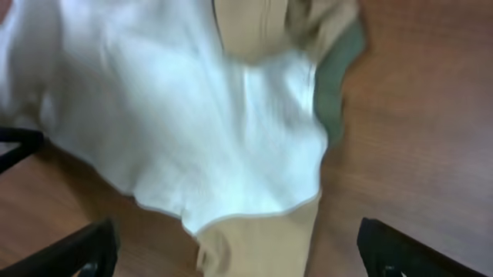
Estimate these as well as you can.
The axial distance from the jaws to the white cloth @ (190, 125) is 10.8 cm.
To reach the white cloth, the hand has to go left.
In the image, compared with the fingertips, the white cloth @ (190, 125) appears higher.
